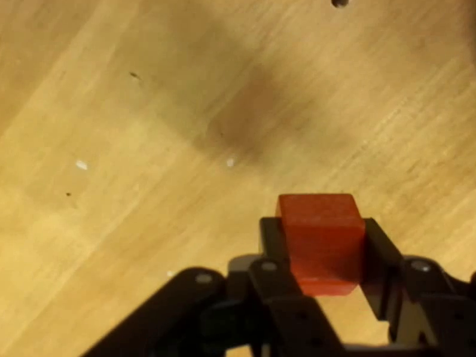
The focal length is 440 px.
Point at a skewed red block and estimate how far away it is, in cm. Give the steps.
Pixel: (322, 222)
Edges: (320, 194), (320, 295)
Span in pixels = 295 - 194 = 101 px
Physical span: about 3.9 cm
Distance = focal length * physical span / span in pixels = 440 * 3.9 / 101 = 17.0 cm
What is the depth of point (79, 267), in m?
0.28
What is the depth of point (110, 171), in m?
0.25
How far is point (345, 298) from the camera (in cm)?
32.3
